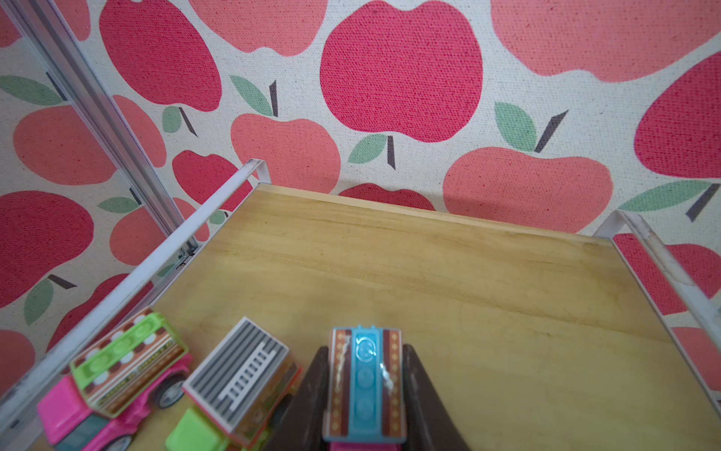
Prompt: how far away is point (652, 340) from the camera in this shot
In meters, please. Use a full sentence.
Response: From where the picture was taken, point (652, 340) is about 0.138m away.

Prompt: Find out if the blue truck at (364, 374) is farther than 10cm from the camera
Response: no

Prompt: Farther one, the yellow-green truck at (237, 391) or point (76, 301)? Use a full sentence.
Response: As for the yellow-green truck at (237, 391) and point (76, 301), the farther away is point (76, 301).

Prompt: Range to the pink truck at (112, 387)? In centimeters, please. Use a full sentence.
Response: From where the picture was taken, the pink truck at (112, 387) is about 9.3cm away.

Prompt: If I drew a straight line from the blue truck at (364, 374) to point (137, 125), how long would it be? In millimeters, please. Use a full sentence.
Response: The actual distance between the blue truck at (364, 374) and point (137, 125) is close to 582mm.

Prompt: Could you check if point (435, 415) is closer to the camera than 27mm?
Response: no

